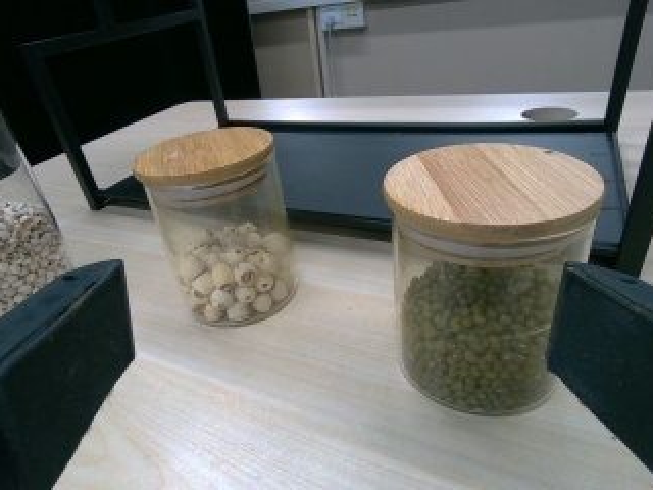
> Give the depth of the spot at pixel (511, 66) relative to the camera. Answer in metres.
Roughly 1.86 m.
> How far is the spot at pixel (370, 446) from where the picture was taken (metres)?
Roughly 0.17 m.
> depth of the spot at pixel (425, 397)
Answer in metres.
Roughly 0.19 m.
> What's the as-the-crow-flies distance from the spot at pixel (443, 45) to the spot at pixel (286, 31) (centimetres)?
Roughly 72 cm.
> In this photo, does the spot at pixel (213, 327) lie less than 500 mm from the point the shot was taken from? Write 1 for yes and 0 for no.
1
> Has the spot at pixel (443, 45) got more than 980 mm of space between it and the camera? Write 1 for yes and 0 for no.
1
